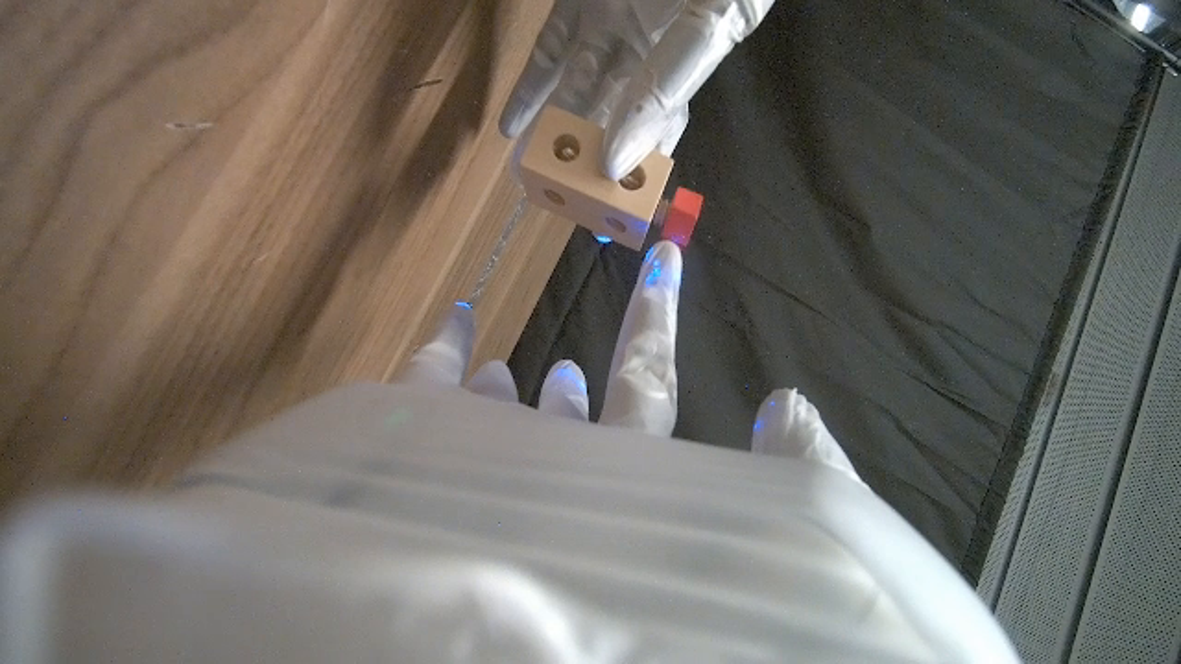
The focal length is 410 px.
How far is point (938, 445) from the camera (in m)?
0.681
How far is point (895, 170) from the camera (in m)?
0.728
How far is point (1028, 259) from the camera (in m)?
0.726
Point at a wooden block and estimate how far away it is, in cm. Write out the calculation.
Location: (609, 205)
Endpoints: (526, 147), (655, 207)
Span in pixels = √((655 − 526)² + (207 − 147)²) = 142 px
Physical span ≈ 6.0 cm
Depth = focal length × physical span / span in pixels = 410 × 6.0 / 142 = 17.3 cm
